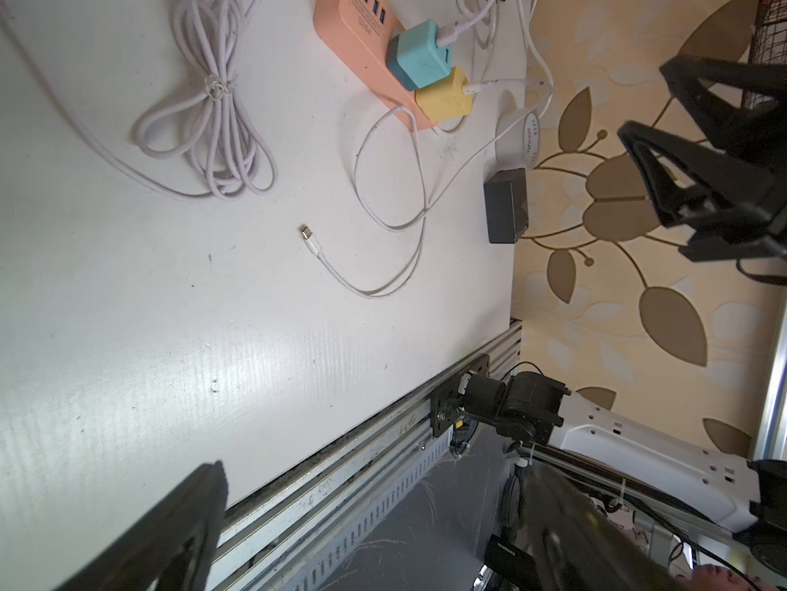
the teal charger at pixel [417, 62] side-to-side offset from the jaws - Right by 37 millimeters
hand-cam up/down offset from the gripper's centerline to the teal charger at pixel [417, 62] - Up by 126 millimeters
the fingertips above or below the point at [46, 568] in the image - Above
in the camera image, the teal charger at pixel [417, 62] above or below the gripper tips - Above
